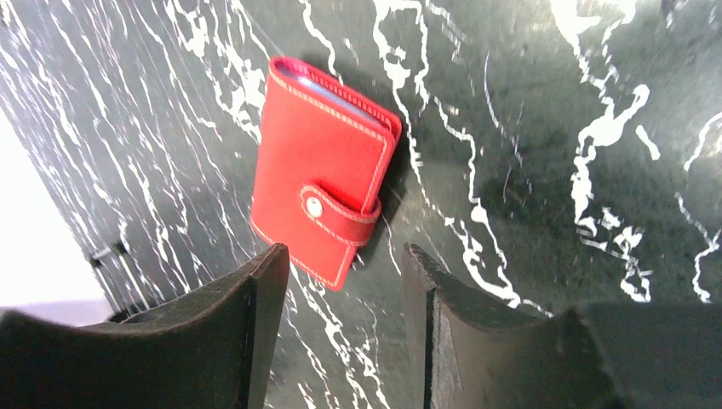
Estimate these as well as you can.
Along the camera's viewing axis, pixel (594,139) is 0.12 meters out.
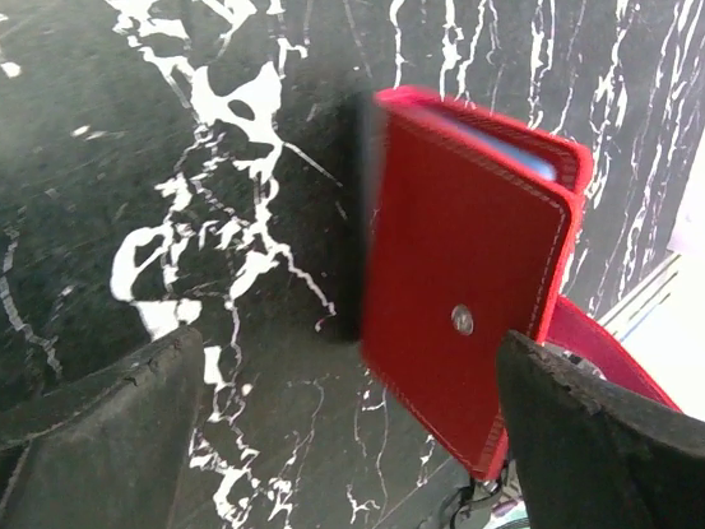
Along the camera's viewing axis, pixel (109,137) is 0.13 meters out.
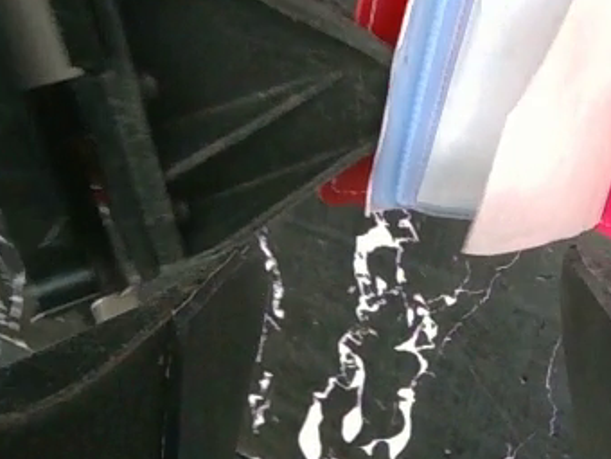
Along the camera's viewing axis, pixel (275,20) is 0.16 meters out.
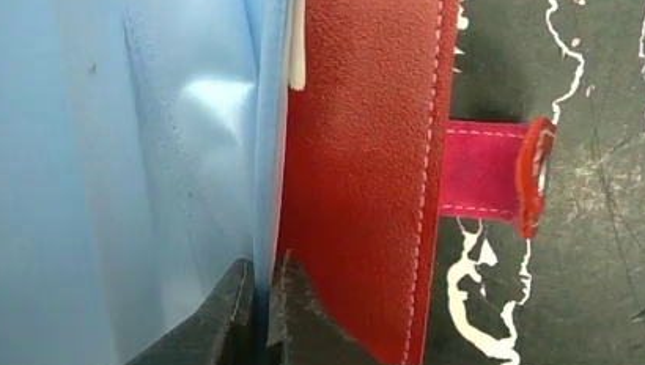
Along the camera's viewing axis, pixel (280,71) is 0.11 meters out.
